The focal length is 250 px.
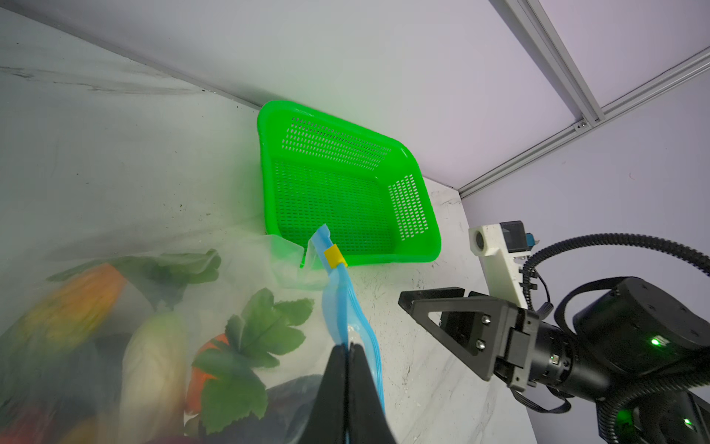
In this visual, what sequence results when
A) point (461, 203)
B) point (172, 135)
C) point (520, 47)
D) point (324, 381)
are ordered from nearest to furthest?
point (324, 381) → point (172, 135) → point (520, 47) → point (461, 203)

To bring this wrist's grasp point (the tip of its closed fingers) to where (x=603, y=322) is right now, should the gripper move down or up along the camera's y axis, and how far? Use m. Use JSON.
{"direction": "down", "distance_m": 0.031}

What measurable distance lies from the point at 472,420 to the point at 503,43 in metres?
0.700

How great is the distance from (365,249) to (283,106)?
0.294 meters

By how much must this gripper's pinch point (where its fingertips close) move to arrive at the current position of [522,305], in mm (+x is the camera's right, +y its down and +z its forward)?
(171, 28, 149)

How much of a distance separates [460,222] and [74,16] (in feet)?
3.064

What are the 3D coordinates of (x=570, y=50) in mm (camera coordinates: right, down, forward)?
(432, -304, 485)

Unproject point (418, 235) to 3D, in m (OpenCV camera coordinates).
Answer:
(0.155, 0.036, 0.551)

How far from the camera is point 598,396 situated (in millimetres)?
228

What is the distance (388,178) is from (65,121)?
1.792 feet

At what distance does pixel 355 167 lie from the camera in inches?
22.91

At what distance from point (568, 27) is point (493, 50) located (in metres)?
0.124

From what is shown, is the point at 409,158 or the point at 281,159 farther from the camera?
the point at 409,158

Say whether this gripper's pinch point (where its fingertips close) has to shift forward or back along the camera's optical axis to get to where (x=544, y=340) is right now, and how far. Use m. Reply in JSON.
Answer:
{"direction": "forward", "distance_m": 0.142}

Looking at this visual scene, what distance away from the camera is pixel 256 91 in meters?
0.490

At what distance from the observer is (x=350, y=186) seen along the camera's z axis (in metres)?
0.565

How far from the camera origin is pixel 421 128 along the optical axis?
624mm

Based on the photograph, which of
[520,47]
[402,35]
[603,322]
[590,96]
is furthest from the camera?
[590,96]

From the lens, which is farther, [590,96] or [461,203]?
[461,203]

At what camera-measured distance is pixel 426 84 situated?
1.701 ft

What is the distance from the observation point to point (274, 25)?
15.65 inches

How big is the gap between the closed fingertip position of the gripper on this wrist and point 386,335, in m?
0.416

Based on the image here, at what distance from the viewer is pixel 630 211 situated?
595 mm

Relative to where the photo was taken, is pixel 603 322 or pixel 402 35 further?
pixel 402 35

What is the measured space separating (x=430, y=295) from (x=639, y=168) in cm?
70.2

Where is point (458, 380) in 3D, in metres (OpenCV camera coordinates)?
(0.240, 0.329, 0.542)

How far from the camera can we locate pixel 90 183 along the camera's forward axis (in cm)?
30.2
